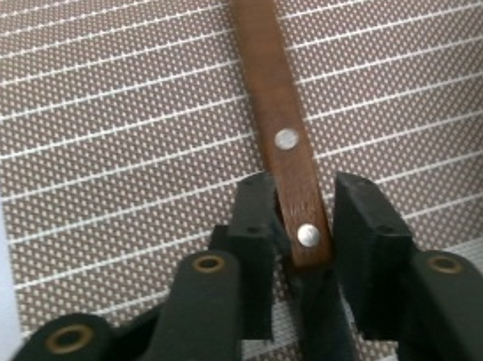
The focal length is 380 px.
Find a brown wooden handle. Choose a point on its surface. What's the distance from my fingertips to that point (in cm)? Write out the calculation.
Where the fingertips would meet: at (298, 207), depth: about 11.2 cm
Brown wooden handle: at (268, 78), depth: about 10.1 cm
Forward = object depth - fingertip depth = 10.1 - 11.2 = -1.1 cm
Right of the fingertips: about -0.9 cm
Down from the fingertips: about -3.4 cm
Total distance = sqrt(forward^2 + right^2 + down^2) = sqrt((-1.1)^2 + (-0.9)^2 + (-3.4)^2) = 3.7 cm
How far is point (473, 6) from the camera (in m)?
0.135
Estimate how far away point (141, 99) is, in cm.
12.1
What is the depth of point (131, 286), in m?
0.106
